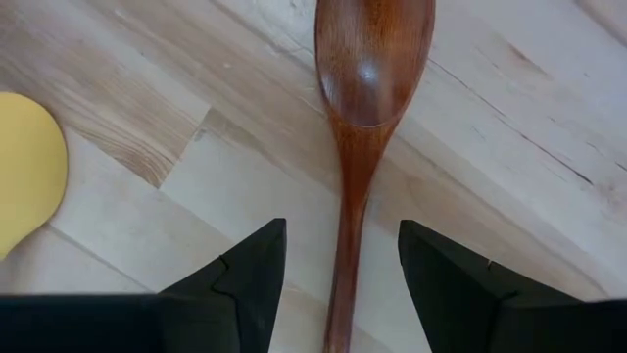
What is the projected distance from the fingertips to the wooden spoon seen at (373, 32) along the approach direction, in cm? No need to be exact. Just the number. 3
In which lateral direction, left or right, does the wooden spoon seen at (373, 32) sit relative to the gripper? right
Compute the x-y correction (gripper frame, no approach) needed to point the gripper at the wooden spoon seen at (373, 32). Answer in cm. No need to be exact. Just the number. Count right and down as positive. 1, -6
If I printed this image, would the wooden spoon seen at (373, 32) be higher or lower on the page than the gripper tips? higher
